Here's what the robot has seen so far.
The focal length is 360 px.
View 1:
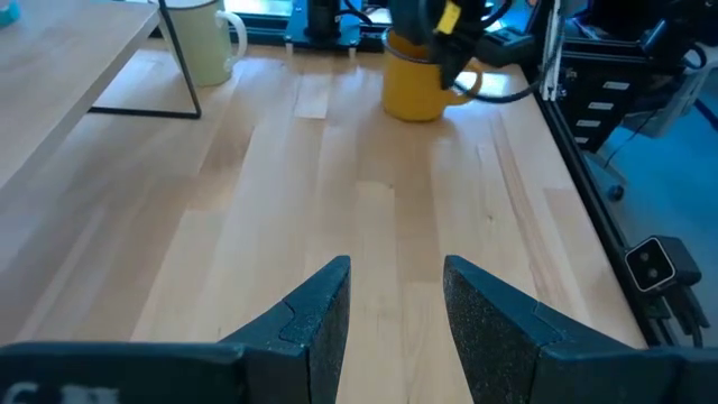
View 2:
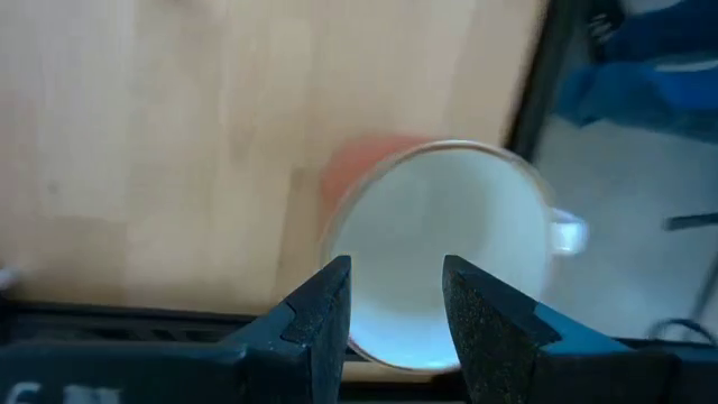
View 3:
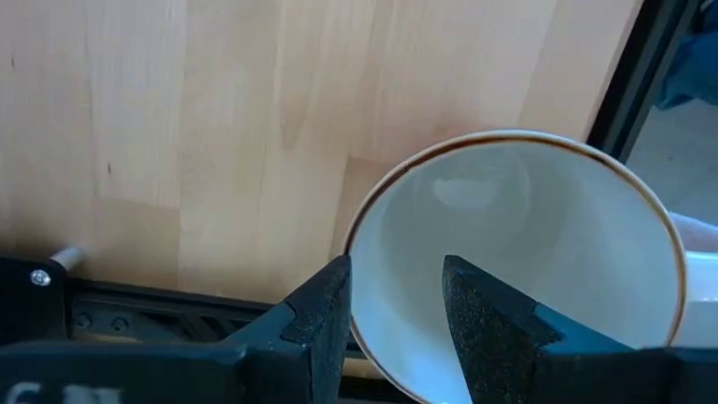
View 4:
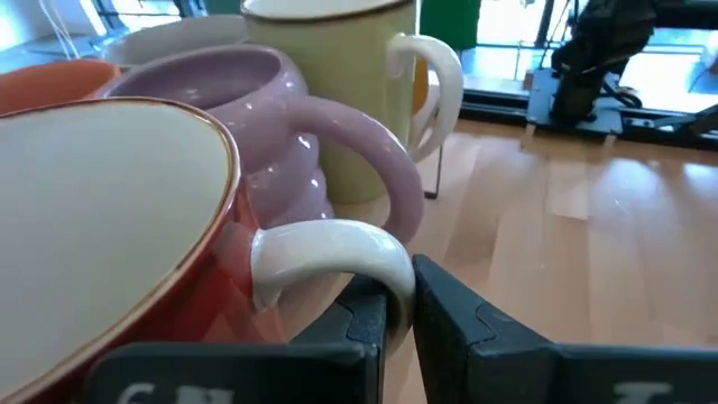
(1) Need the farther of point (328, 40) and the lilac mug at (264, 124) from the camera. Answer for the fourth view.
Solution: Point (328, 40)
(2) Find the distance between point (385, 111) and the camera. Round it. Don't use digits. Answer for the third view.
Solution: Twenty-one centimetres
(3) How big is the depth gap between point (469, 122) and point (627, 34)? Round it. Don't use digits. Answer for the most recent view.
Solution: Seventeen centimetres
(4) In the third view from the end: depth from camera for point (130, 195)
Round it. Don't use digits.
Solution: Twenty-two centimetres
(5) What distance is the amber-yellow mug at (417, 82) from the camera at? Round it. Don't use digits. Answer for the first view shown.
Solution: Forty-eight centimetres
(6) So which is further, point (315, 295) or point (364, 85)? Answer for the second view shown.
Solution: Point (364, 85)
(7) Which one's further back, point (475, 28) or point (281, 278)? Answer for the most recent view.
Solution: Point (475, 28)
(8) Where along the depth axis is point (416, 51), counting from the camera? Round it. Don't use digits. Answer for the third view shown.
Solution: Twenty centimetres
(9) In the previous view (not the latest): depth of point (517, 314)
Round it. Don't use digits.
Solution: Seven centimetres
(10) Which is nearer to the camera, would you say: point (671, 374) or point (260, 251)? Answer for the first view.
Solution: Point (671, 374)
